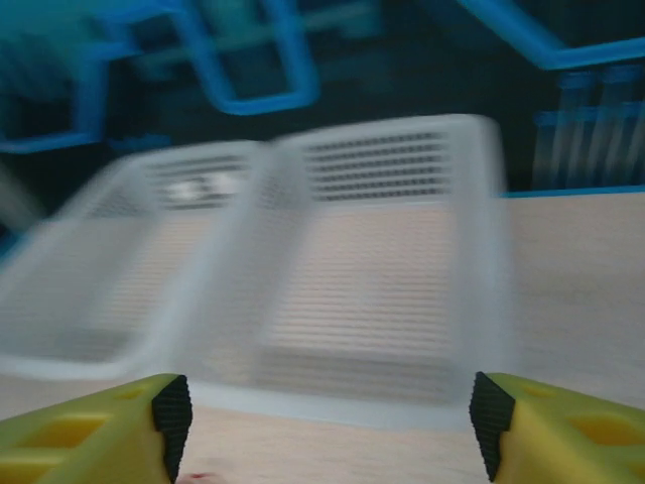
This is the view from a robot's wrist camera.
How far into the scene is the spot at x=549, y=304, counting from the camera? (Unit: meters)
0.36m
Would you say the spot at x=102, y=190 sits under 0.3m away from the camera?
no
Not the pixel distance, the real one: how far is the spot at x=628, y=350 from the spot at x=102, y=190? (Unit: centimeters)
64cm
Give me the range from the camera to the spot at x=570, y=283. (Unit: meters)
0.37m
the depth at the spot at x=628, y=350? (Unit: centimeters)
32cm
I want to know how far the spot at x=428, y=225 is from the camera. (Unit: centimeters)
47cm
